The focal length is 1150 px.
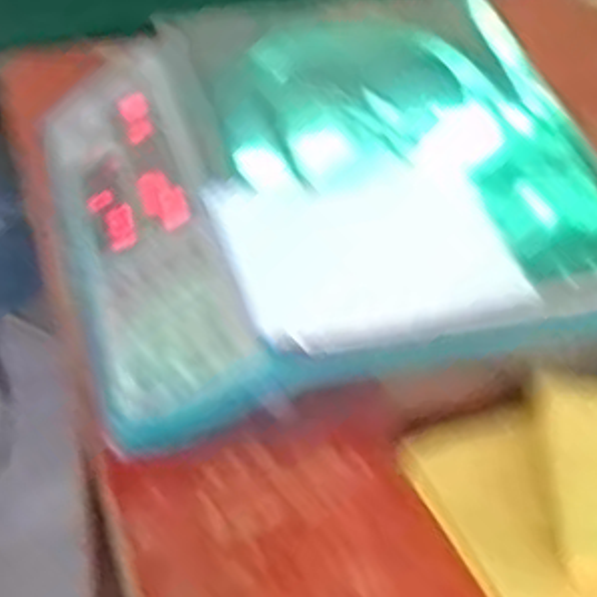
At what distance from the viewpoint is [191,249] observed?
681 millimetres

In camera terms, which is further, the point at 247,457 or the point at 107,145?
the point at 107,145

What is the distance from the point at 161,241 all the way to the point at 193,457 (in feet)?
0.449

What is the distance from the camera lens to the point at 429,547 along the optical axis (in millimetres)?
623

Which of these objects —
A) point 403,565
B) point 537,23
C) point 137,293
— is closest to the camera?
point 403,565

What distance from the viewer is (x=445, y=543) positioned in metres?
0.625

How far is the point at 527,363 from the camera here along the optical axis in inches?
26.84

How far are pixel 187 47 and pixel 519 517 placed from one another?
37.4cm

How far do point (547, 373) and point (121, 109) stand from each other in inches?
12.70

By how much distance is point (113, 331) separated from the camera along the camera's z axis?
0.633 m

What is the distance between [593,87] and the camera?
2.891ft

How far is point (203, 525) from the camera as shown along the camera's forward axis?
0.616 meters

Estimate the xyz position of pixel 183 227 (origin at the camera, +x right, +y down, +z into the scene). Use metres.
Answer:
(-0.070, -0.043, 0.691)

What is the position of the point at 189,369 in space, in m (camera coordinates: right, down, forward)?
(-0.060, 0.039, 0.630)

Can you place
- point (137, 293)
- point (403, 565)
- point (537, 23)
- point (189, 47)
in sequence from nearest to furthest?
point (403, 565), point (137, 293), point (189, 47), point (537, 23)

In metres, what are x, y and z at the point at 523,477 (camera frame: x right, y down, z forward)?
(0.125, 0.100, 0.647)

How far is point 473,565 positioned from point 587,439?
0.103 m

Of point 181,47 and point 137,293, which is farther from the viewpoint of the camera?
point 181,47

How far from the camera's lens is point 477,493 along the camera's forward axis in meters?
0.640

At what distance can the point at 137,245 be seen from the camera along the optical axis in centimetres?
69.4

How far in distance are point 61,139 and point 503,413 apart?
345 mm
